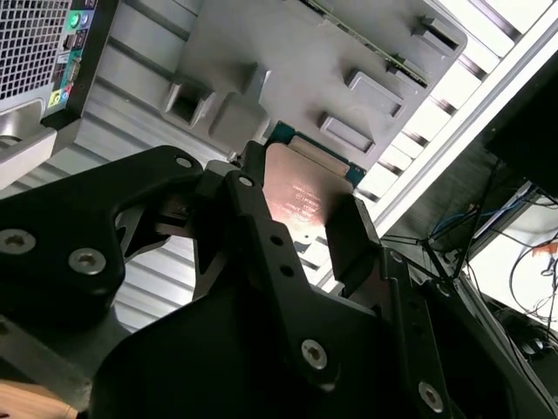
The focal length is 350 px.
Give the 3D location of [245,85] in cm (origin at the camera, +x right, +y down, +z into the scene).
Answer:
(-3.0, -11.6, 32.6)

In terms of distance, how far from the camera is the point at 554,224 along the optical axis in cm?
124.3

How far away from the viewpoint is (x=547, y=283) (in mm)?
1387

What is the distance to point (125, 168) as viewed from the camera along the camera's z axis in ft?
0.297

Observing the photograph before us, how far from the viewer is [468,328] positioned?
9.5 centimetres

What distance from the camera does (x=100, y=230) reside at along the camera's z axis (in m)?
0.070

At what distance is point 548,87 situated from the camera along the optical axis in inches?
42.99

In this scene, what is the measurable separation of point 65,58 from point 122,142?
3.88 inches

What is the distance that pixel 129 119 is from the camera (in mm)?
351

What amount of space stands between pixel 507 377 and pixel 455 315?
20 millimetres

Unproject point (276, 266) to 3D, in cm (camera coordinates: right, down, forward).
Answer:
(0.0, 1.3, 7.7)

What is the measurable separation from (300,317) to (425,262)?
4.707 feet

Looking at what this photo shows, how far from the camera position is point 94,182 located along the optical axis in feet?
0.266

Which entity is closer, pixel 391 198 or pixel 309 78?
pixel 309 78

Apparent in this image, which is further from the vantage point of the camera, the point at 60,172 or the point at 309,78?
the point at 60,172

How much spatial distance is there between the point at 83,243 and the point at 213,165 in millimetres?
59

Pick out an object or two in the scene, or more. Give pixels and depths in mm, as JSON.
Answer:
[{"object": "grey fixture tray", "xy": [288, 62], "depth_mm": 316}, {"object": "cpu", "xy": [304, 197], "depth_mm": 152}]

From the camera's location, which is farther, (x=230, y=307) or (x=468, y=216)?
(x=468, y=216)
